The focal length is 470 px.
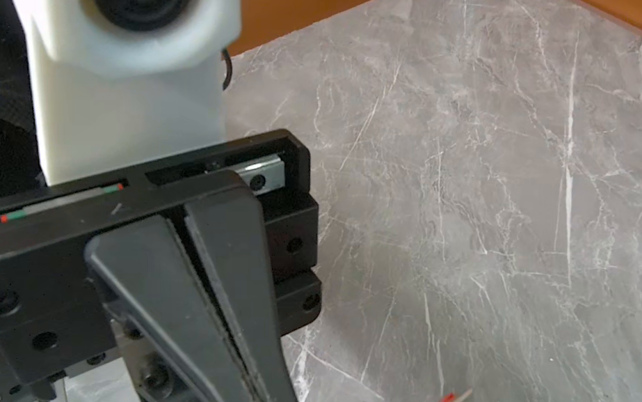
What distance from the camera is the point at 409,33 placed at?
64.7 centimetres

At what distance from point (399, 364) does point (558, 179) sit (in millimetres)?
235

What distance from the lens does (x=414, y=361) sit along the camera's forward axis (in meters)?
0.336

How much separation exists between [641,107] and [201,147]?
0.510 m

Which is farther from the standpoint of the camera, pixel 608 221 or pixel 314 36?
pixel 314 36

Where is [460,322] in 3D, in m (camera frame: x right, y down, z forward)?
(0.109, 0.090, 0.352)

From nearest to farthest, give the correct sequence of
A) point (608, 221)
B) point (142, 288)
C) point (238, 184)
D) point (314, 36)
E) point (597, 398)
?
point (142, 288), point (238, 184), point (597, 398), point (608, 221), point (314, 36)

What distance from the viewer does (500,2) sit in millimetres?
669

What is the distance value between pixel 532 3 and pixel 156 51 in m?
0.676

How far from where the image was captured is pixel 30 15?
0.324ft

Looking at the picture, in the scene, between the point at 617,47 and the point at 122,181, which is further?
the point at 617,47

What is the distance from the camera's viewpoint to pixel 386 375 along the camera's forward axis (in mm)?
333

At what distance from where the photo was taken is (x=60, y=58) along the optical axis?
9.9 centimetres

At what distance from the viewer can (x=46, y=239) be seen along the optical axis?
0.383ft

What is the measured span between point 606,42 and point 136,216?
2.057ft

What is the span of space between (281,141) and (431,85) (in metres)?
0.438

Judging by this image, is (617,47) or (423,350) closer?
(423,350)

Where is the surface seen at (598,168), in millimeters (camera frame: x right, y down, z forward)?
(266, -27, 440)

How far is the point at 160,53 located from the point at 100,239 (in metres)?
0.044

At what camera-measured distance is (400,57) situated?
2.011ft

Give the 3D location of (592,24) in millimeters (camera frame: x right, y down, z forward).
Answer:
(345, -205, 604)

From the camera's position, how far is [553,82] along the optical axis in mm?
537

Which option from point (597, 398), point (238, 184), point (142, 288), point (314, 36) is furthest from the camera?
point (314, 36)
